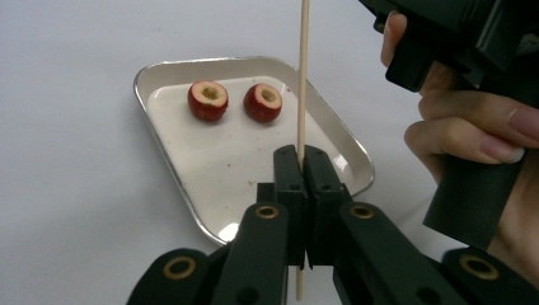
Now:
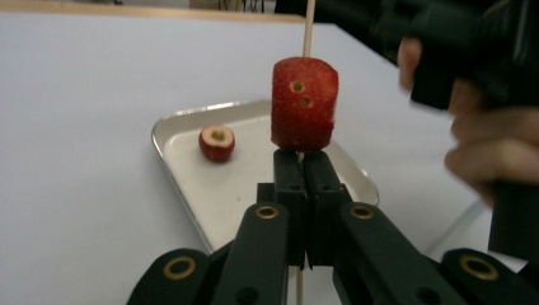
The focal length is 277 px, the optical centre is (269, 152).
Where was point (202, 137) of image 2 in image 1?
[192, 93]
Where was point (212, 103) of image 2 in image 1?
[204, 56]
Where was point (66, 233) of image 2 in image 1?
[30, 191]
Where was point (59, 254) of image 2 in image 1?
[21, 216]
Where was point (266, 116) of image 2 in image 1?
[262, 76]
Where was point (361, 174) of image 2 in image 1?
[358, 150]
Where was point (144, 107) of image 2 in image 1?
[124, 50]
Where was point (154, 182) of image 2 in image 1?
[135, 139]
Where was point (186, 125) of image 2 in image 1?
[173, 77]
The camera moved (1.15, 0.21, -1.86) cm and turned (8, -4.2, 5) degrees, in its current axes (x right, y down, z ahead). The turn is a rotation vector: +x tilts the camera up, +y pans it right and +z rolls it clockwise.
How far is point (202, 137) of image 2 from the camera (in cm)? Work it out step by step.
In image 1: (192, 93)
Lens distortion: small
Without the rotation = (192, 93) rotated by (-8, 4.2, -5) degrees = (212, 139)
Parallax in x = 212 - 202 = 10 px
Pixels from centre = 212 - 269 = -57 px
Depth = (focal length · move right - pixels from centre · move ahead) / parallax = (277 · 1.15 - (-57) · (-1.86)) / 10 = (318.55 - 106.02) / 10 = 212.53 / 10 = 21.3 cm
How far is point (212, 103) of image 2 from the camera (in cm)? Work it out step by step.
In image 1: (204, 56)
Lens distortion: small
Without the rotation = (204, 56) rotated by (-8, 4.2, -5) degrees = (221, 103)
Parallax in x = 221 - 212 = 9 px, too small to triangulate
Depth ≈ 28.8 cm
